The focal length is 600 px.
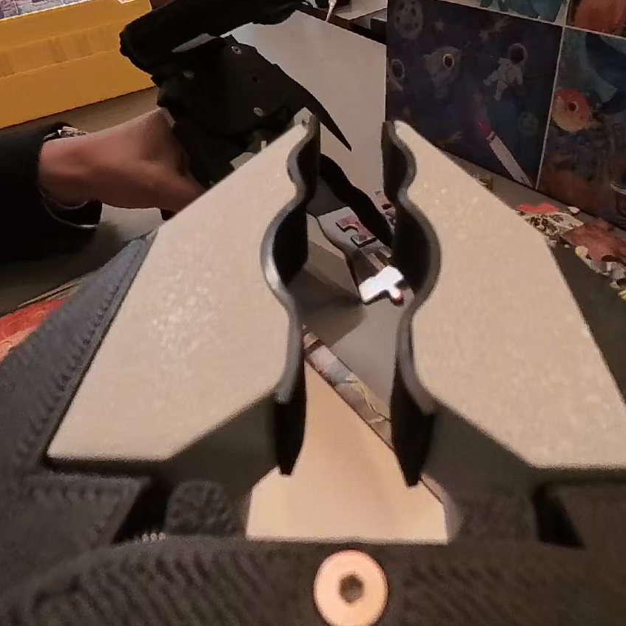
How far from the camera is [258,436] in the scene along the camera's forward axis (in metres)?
0.075

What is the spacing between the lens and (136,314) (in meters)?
0.085

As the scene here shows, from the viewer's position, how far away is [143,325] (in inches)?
3.29

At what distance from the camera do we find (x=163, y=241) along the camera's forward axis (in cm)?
9.6

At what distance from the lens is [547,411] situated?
7.1 centimetres

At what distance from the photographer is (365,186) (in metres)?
0.344
